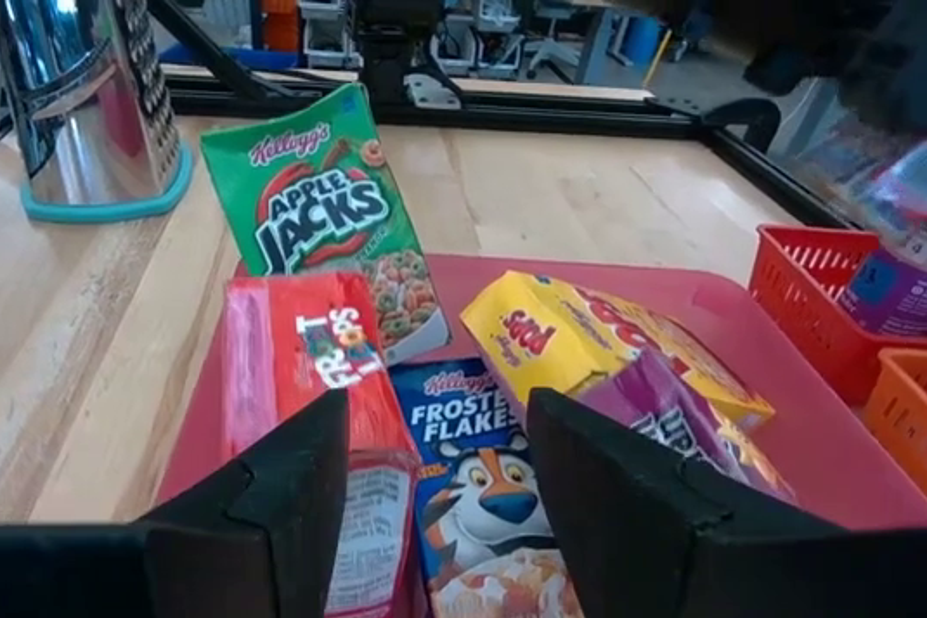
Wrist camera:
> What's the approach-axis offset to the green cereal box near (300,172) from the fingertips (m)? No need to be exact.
0.15 meters.
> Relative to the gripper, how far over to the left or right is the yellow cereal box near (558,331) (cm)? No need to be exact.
Right by 6 centimeters.
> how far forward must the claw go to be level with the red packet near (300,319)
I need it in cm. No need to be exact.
4 centimeters.
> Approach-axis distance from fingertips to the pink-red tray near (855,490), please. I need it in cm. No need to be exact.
7 centimeters.
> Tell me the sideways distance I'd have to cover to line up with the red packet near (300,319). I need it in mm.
Left by 32 millimeters.
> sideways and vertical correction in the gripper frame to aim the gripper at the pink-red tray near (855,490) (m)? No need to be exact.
Right by 0.16 meters, then down by 0.07 meters.
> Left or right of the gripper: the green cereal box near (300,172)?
Left.
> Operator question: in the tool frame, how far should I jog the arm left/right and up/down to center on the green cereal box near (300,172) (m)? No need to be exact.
Left by 0.05 meters, then up by 0.03 meters.
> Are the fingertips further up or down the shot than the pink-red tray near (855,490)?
Up.
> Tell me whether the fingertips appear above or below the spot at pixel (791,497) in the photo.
Above.
